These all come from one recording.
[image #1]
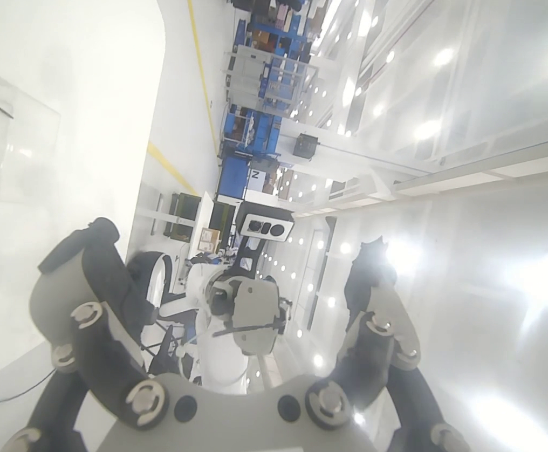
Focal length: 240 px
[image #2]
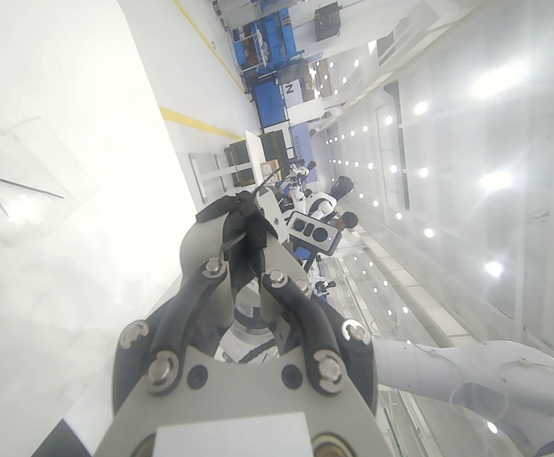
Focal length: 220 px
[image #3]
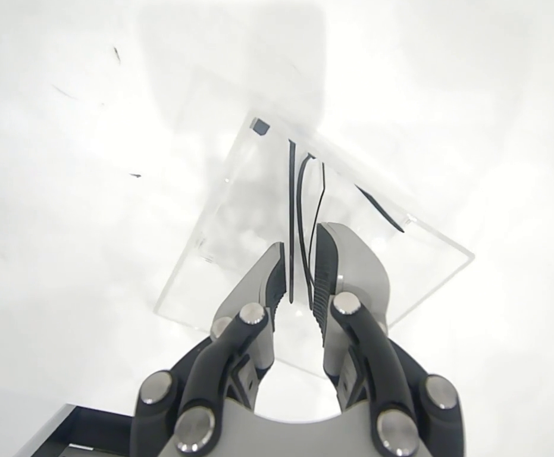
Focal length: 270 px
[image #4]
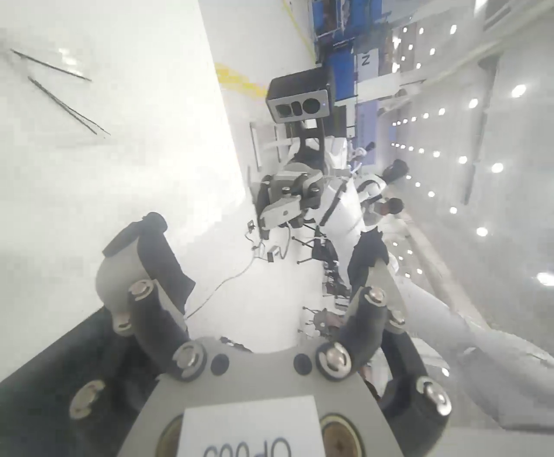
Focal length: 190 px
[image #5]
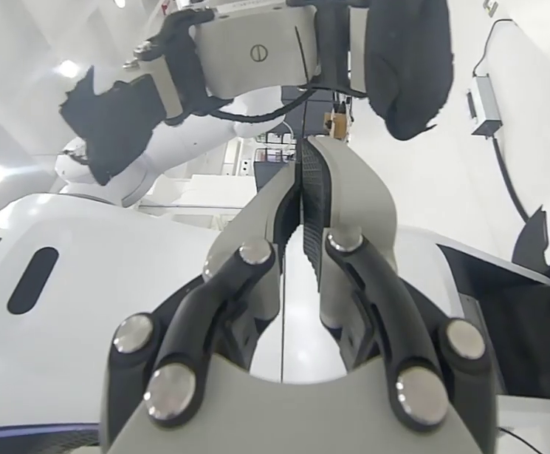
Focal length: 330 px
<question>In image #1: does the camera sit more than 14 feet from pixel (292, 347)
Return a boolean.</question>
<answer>True</answer>
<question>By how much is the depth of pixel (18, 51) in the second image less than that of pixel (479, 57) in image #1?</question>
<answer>13.8 feet</answer>
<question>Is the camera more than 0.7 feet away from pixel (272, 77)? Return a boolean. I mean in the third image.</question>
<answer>False</answer>
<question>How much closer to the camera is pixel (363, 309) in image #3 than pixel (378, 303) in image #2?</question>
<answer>18.3 feet</answer>
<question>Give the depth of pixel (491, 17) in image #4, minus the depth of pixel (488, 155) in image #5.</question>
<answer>7.5 feet</answer>
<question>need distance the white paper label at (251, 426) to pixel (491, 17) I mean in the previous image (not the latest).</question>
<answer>22.9 feet</answer>
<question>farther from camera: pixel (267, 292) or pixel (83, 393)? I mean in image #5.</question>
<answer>Pixel (83, 393)</answer>
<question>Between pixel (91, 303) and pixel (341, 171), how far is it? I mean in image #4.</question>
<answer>1.3 feet</answer>
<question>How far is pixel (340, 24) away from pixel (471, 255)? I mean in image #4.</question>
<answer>19.3 feet</answer>
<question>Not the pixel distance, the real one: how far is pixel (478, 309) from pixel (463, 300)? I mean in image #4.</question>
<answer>0.9 feet</answer>
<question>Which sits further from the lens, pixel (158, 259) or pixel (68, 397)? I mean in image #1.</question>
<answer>Pixel (158, 259)</answer>
